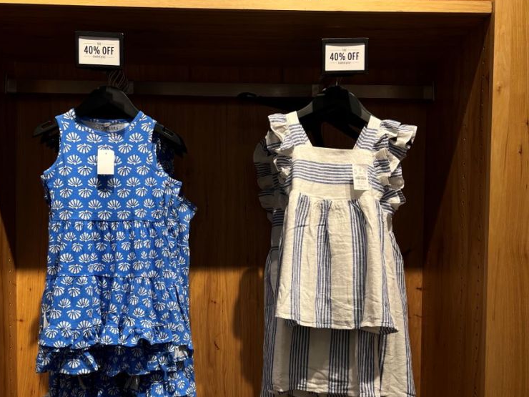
How wide must the gripper open to fit around the white price tag at [99, 49]?
=> ~0.10m
Depth estimate for the white price tag at [99, 49], please.
=> ~1.61m
The metal clothing rail at [221, 90]: how long?
=> ~1.05m
